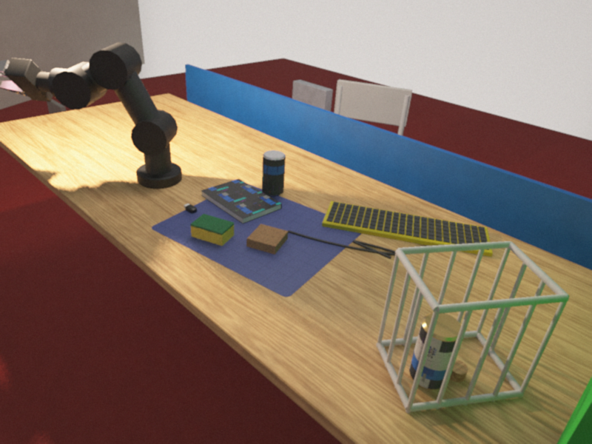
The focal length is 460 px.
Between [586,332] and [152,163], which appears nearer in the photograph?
[586,332]

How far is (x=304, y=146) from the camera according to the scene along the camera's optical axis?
5.991 feet

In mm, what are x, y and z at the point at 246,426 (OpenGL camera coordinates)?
(-176, -731, -1632)

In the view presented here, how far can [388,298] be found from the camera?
79.4cm

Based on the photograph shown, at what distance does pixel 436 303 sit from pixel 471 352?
0.298 meters

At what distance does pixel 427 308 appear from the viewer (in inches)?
37.80

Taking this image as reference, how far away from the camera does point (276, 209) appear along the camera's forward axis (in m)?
1.278

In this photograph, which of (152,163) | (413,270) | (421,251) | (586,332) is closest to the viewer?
(413,270)

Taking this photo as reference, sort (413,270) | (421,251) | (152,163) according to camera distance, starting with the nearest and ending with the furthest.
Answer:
1. (413,270)
2. (421,251)
3. (152,163)

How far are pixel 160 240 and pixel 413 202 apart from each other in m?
0.737

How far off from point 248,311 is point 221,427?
90.7cm

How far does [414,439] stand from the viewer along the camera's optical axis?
69.8cm

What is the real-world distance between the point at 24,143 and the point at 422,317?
4.720ft

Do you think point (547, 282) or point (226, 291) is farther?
point (226, 291)

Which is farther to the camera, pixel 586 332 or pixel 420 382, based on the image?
pixel 586 332

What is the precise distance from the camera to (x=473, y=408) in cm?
75.4

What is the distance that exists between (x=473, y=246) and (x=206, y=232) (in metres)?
0.620

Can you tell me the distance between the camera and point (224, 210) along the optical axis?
125.9 cm

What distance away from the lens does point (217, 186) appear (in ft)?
4.416

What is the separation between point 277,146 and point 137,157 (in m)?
0.498

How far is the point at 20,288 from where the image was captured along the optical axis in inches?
86.23

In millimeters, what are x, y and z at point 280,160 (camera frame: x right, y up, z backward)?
(-43, 173, -1296)

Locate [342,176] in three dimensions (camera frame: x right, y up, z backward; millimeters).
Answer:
(155, 150, -1503)
